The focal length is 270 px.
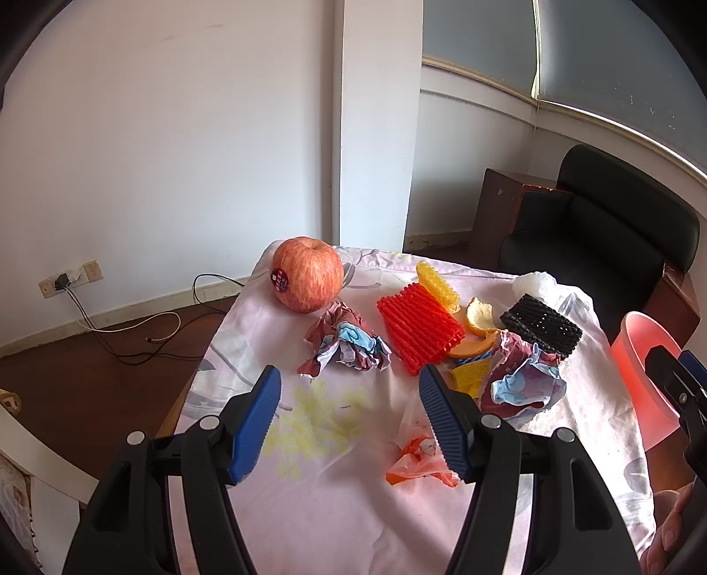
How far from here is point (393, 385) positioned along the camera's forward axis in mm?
232

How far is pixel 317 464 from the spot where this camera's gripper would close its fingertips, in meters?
0.10

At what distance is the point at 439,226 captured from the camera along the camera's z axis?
1.39m

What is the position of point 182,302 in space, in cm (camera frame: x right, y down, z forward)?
(-71.5, 0.9, 99.4)

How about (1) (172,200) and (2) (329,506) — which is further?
(1) (172,200)

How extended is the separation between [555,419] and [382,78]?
93.0 centimetres

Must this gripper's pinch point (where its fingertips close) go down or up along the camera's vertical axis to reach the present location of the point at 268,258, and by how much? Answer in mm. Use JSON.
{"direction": "up", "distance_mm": 91}

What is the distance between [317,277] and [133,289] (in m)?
1.07

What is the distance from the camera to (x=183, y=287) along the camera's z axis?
3.191 ft

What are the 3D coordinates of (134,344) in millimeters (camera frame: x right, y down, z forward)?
(-881, 179, 840)

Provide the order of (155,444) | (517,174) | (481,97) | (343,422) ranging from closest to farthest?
1. (155,444)
2. (343,422)
3. (517,174)
4. (481,97)

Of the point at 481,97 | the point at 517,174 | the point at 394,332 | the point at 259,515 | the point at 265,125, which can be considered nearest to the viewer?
the point at 259,515

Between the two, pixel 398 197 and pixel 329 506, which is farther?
pixel 398 197

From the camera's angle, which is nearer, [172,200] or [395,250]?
[172,200]

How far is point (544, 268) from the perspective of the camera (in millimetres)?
700

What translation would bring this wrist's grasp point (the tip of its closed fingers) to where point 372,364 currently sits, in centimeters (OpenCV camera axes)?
(1.8, 2.2, 10.4)

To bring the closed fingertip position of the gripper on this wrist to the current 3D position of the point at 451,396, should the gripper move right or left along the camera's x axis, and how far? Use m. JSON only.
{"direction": "right", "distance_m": 0.036}

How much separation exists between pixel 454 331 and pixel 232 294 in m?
1.03

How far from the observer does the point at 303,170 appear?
87.3cm

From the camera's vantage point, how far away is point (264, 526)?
13.3 centimetres

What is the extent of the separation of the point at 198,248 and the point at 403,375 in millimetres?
954

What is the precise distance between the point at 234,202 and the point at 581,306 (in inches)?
39.69

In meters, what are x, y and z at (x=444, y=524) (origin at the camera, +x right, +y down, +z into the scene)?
(0.066, 0.158, 0.136)

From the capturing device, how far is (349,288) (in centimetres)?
34.1

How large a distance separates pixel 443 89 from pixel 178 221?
3.985ft

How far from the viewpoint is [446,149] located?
1.11m

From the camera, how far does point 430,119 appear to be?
3.233 ft
